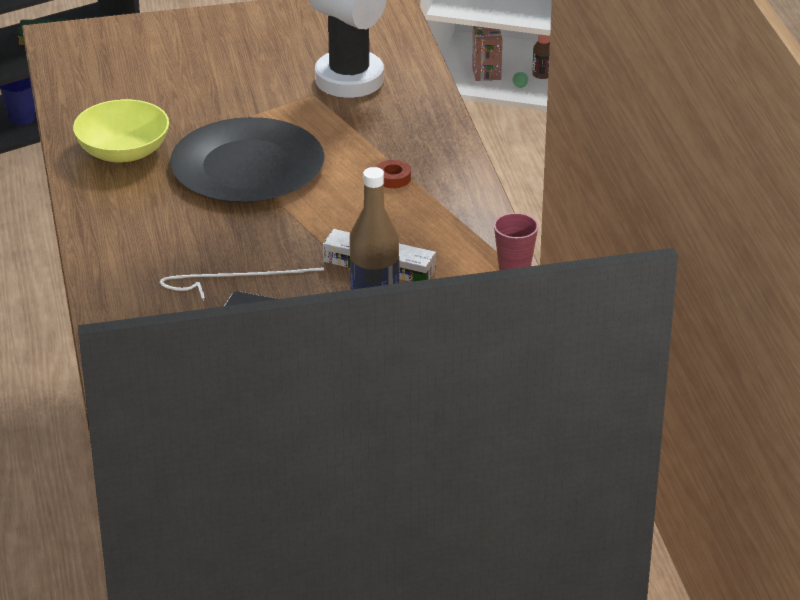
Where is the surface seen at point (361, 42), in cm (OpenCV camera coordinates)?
(-7.0, -46.8, 403.0)

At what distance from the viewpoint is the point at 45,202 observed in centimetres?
514.9

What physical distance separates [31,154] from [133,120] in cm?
140.7

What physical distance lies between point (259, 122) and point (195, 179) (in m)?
0.207

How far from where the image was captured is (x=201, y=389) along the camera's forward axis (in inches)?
113.32

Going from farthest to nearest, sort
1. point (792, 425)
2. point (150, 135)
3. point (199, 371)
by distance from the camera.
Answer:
point (150, 135) > point (792, 425) > point (199, 371)

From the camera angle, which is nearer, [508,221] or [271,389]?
[271,389]

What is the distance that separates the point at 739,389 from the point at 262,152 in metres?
0.934

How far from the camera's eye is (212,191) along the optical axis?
3.795 metres

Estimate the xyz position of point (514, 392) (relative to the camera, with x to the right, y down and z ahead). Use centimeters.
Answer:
(15.5, 12.5, 299.7)

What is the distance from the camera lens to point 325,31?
4261 mm

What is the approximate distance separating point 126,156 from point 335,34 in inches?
18.16

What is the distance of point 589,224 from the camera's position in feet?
14.619

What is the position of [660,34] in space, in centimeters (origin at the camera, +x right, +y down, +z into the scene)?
(44.9, -45.8, 383.0)

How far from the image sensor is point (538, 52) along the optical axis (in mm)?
5519

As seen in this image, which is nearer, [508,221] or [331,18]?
[508,221]

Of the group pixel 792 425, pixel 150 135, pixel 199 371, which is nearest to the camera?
pixel 199 371

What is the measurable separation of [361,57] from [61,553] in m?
1.094

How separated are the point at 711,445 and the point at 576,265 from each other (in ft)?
3.402

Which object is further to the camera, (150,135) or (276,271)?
(150,135)

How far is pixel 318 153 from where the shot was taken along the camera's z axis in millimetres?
3887

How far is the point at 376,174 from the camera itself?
3.316 meters

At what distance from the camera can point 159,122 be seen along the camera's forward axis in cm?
394.1
